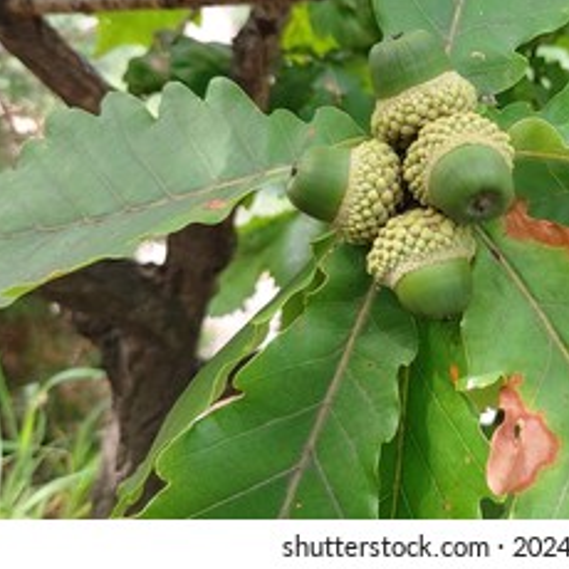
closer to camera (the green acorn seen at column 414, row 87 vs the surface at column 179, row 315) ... The green acorn seen at column 414, row 87
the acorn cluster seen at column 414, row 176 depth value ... 0.33 m
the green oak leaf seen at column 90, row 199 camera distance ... 0.33 m
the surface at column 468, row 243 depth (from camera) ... 0.33 m
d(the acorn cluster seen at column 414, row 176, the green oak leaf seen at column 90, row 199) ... 0.06 m
